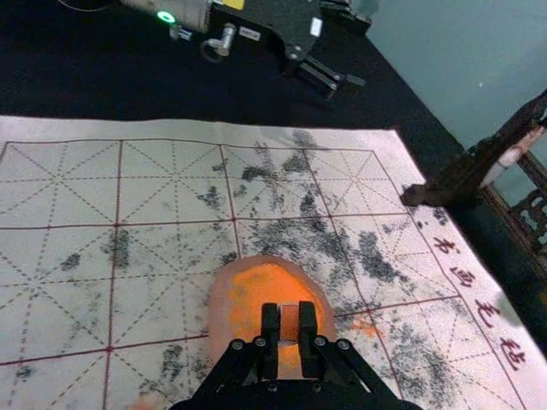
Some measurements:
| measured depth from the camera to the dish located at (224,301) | 24.4 centimeters |
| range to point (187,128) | 36.8 centimeters |
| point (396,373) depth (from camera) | 24.9 centimeters |
